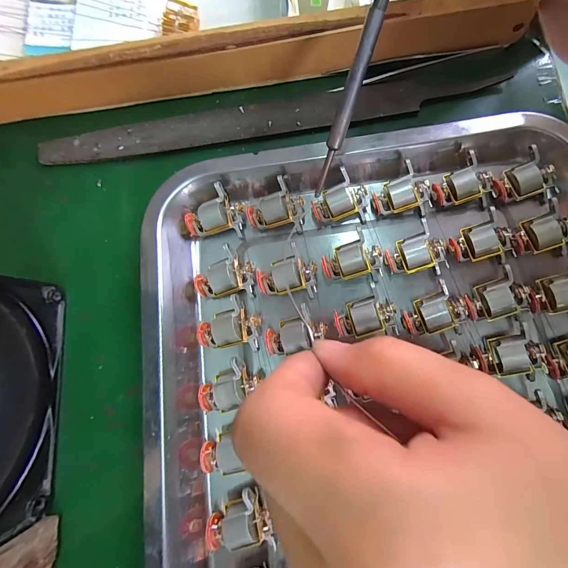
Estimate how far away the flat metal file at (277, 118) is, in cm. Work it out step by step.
Opposite edges: (37, 162), (513, 75)
Real size ≈ 31.2 cm
Apparent size = √((513 − 37)² + (162 − 75)²) = 484 px
Focal length ≈ 330 px
Distance = focal length × real size / apparent size = 330 × 31.2 / 484 = 21.3 cm
